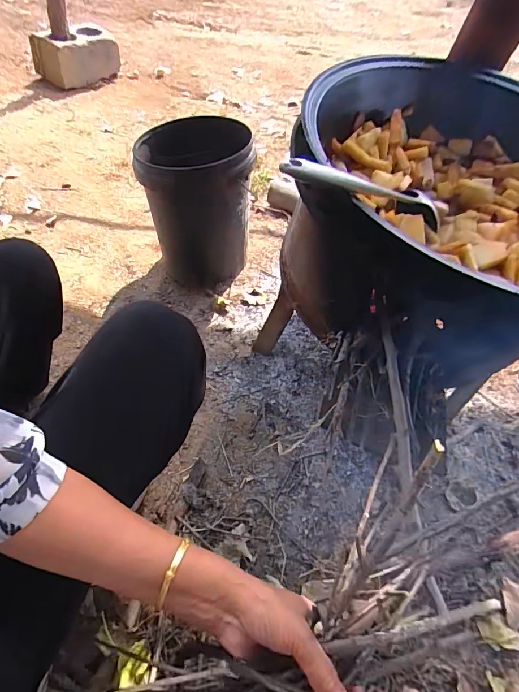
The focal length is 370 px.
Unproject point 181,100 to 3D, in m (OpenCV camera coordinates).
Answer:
(-0.461, -1.403, 2.072)

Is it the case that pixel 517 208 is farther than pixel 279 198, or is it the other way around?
pixel 279 198

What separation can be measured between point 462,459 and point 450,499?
0.101m

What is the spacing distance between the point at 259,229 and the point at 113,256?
0.502 meters

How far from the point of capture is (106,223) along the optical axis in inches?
49.68

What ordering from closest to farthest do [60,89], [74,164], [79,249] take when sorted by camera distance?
[79,249] < [74,164] < [60,89]

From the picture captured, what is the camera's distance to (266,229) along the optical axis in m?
1.298

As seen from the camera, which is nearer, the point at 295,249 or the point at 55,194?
the point at 295,249

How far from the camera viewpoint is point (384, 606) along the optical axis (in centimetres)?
34.7

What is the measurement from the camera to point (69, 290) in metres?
1.040

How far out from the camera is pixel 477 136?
817mm

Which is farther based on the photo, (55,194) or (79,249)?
(55,194)

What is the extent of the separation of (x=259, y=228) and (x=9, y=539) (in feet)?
3.899

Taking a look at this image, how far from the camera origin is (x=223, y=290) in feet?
3.547

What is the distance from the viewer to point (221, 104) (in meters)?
2.163

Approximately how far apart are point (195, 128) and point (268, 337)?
576 mm

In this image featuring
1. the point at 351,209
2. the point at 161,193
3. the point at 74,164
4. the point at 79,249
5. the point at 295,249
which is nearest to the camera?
the point at 351,209

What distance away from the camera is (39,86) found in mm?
1886

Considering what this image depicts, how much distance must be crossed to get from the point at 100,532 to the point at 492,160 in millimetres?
910

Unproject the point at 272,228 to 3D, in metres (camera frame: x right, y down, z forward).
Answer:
(0.033, -0.410, 1.304)

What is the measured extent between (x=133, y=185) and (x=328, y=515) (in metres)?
1.334

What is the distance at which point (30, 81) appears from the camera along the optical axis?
1928 mm

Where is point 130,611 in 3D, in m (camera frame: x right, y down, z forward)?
(-0.224, 0.453, 0.618)
